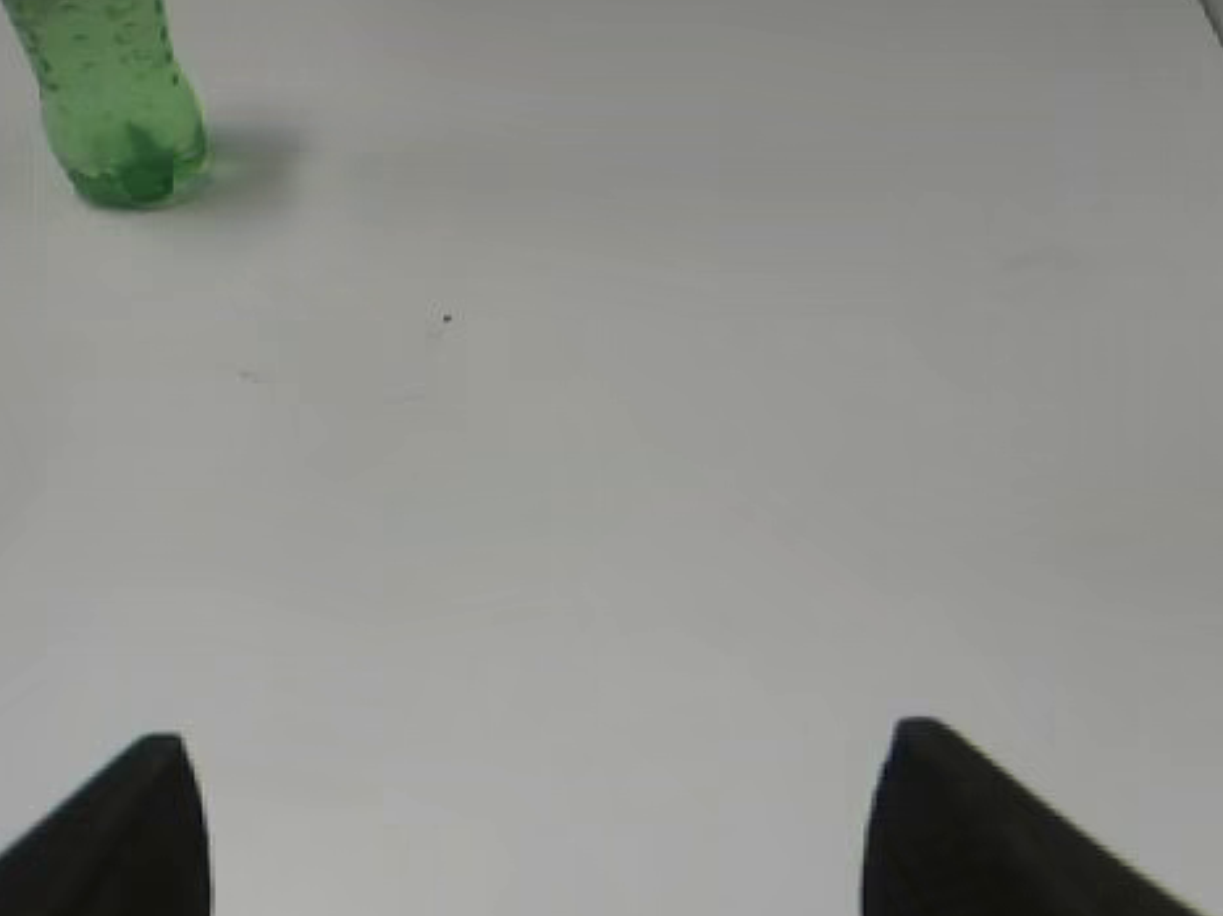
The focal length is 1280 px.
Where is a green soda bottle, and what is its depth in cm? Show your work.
Position in the image: (122, 114)
Edges: (42, 106), (177, 65)
Apparent span = √((177 - 42)² + (106 - 65)²) = 141 px
Real span ≈ 5.2 cm
Distance = focal length · real span / apparent span = 1280 · 5.2 / 141 = 47.2 cm
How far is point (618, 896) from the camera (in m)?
0.338
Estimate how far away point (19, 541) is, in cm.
41.0
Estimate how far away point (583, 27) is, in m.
0.582
